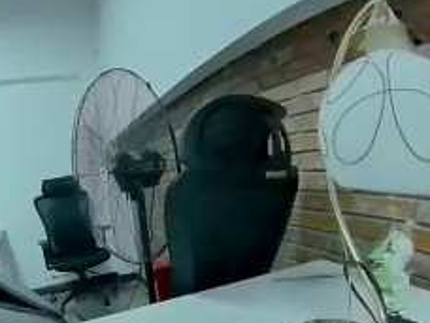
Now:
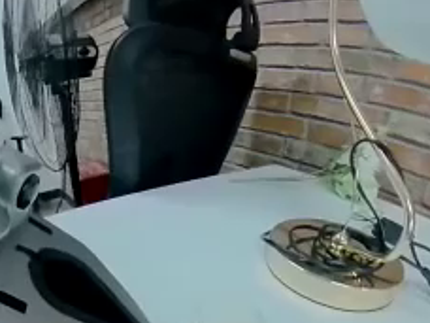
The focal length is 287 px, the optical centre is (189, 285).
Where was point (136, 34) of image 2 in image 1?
[189, 173]
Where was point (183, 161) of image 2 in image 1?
[234, 266]
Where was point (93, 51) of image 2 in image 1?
[162, 165]
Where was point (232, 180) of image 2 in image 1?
[275, 279]
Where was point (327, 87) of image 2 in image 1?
hidden
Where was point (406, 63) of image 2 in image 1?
hidden
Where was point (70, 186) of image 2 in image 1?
[145, 279]
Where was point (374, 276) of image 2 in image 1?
out of view
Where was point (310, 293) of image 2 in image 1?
out of view
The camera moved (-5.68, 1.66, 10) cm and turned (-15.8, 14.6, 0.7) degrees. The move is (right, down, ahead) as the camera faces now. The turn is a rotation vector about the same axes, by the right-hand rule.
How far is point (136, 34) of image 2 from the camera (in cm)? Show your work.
In image 1: (189, 173)
Lens distortion: too large to triangulate
Estimated depth ≈ 31.4 cm
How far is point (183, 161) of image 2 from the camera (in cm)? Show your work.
In image 1: (234, 266)
Lens distortion: too large to triangulate
Estimated depth ≈ 58.8 cm
